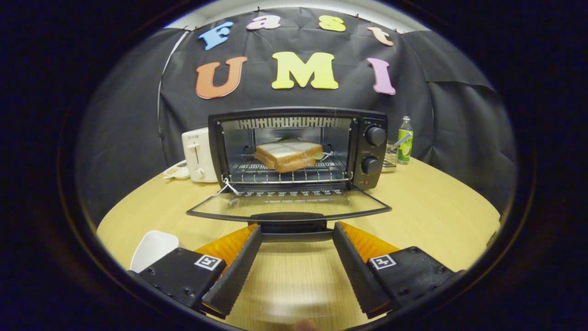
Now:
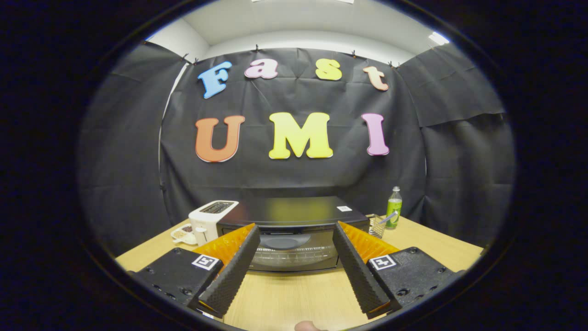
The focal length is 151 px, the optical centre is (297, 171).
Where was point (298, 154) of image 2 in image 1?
[302, 84]
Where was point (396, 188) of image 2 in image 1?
[406, 117]
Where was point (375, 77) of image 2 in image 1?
[379, 34]
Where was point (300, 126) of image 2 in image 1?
[304, 61]
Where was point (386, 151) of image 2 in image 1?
[392, 92]
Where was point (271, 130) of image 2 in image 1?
[274, 65]
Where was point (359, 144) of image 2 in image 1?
[364, 81]
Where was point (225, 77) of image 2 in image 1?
[226, 32]
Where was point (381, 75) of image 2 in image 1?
[386, 35]
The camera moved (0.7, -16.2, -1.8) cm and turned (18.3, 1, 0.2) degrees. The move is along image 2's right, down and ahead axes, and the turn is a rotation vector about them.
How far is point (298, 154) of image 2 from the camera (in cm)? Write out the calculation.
In image 1: (302, 84)
Lens distortion: too large to triangulate
Depth ≈ 76.4 cm
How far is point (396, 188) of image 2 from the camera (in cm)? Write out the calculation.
In image 1: (406, 117)
Lens distortion: too large to triangulate
Depth ≈ 48.8 cm
